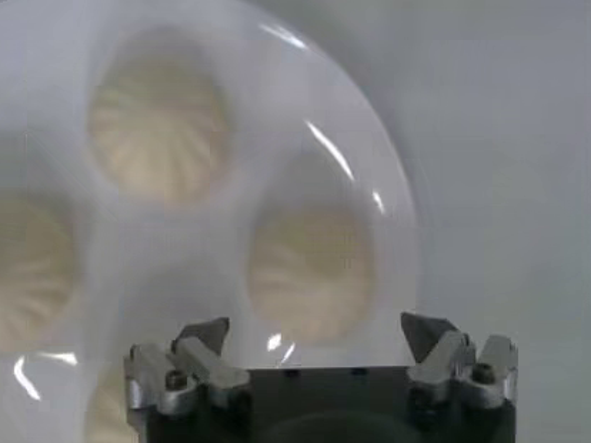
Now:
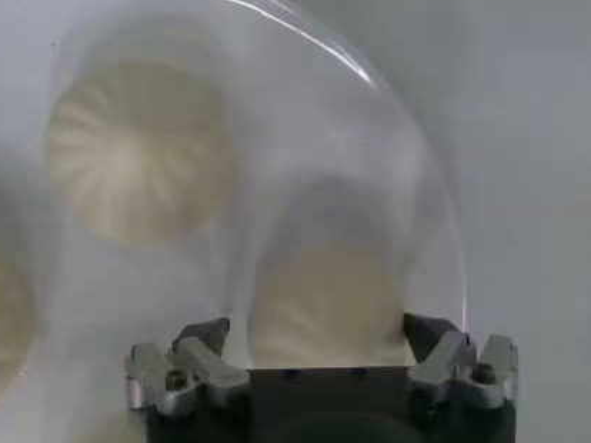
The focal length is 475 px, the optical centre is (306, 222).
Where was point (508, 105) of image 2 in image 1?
[458, 90]
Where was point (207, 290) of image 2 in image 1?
[214, 241]
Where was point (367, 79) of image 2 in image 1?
[340, 68]
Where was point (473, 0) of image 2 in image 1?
[426, 5]
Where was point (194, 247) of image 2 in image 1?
[203, 205]
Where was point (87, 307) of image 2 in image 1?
[117, 254]
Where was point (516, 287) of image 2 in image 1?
[470, 242]
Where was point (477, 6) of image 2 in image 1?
[429, 10]
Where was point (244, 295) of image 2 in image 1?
[245, 244]
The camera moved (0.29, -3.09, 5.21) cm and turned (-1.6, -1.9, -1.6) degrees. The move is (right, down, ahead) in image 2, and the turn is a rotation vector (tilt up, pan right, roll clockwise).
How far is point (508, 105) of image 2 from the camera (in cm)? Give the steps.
In image 1: (458, 90)
Lens distortion: small
Without the rotation = (458, 90) rotated by (1.6, 1.9, 1.6) degrees = (481, 79)
Disparity in x = 481 - 508 = -27 px
Pixels from centre = 481 - 306 = 175 px
Depth = (focal length × move right - pixels from centre × move ahead) / disparity = (475 × 0.29 - 175 × 5.21) / (-27) = (137.75 - 911.75) / (-27) = -774 / (-27) = 28.7 cm
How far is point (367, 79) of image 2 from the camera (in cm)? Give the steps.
In image 1: (340, 68)
Lens distortion: small
Without the rotation = (340, 68) rotated by (1.6, 1.9, 1.6) degrees = (361, 54)
Disparity in y = 54 - 79 = -25 px
Pixels from centre = 54 - 222 = -168 px
Depth = (focal length × move down - pixels from centre × move ahead) / disparity = (475 × (-3.09) - (-168) × 5.21) / (-25) = (-1467.75 - (-875.28)) / (-25) = -592.47 / (-25) = 23.7 cm
